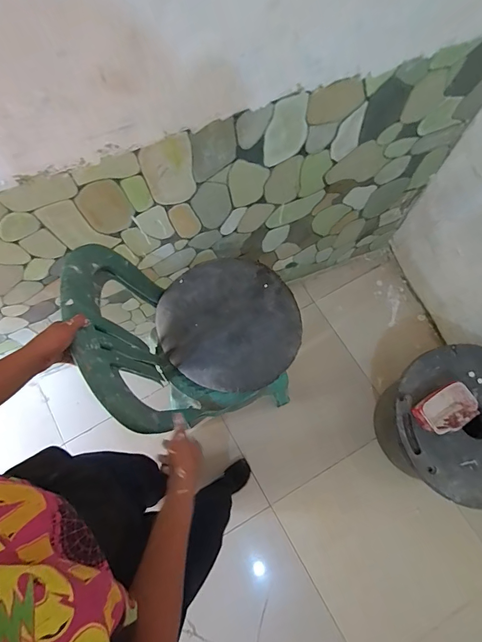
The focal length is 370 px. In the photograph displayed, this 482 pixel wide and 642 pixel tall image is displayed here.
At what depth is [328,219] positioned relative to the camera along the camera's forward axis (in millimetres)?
1319

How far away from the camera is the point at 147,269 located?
44.58 inches

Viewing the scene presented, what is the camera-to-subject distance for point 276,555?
1.338 meters

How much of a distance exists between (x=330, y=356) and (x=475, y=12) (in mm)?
1111

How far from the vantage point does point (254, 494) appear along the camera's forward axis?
142.1 cm

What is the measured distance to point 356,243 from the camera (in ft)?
5.368

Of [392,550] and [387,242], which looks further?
[387,242]

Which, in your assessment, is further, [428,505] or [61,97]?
[428,505]

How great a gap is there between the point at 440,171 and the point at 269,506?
1355 mm

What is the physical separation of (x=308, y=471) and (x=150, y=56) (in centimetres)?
137.7

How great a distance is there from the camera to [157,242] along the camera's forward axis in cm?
104.6

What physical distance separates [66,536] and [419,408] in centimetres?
103.6

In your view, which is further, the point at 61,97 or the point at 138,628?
the point at 61,97

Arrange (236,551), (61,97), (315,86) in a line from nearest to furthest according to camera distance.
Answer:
(61,97) < (315,86) < (236,551)

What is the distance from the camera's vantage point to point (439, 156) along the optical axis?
122.7 cm

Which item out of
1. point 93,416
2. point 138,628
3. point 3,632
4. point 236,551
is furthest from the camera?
point 93,416

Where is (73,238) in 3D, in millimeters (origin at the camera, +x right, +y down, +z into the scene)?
(-408, -200, 886)

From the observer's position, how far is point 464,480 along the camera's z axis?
3.608 feet

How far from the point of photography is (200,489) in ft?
4.378

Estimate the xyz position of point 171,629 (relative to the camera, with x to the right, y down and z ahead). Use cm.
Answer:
(-7.9, 34.6, 40.9)

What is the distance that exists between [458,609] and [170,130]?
165.9 centimetres

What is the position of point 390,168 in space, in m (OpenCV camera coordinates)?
(0.464, -0.476, 1.171)

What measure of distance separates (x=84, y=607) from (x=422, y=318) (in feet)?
5.487
